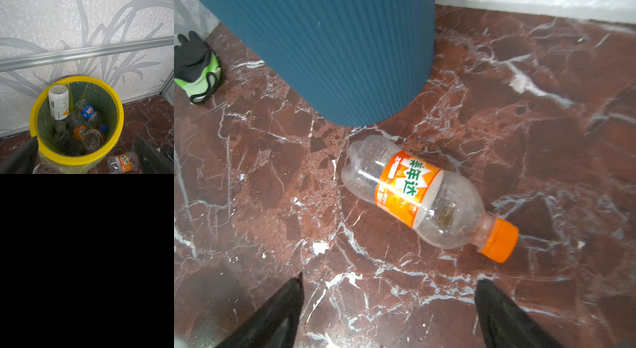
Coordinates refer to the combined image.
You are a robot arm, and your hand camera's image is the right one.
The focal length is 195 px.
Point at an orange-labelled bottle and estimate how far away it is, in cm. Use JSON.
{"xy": [416, 193], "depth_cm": 15.6}
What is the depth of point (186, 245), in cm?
28.1
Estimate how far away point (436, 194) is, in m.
0.153
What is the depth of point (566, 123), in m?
0.200
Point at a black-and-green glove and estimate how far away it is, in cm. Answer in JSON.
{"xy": [193, 66], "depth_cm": 41.6}
